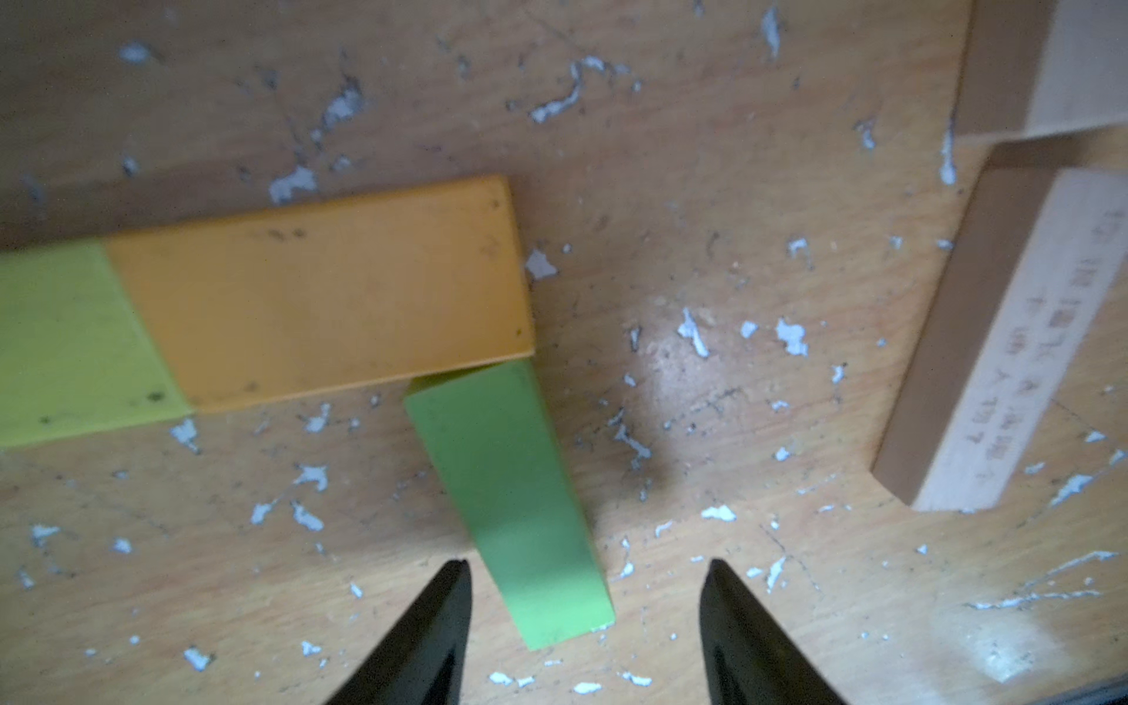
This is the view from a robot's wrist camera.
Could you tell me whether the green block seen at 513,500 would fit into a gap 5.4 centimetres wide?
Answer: Yes.
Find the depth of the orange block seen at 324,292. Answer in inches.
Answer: ~2.6 inches.
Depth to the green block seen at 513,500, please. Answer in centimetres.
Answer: ~8.4 centimetres.
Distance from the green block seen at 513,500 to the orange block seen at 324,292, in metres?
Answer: ~0.052 metres.
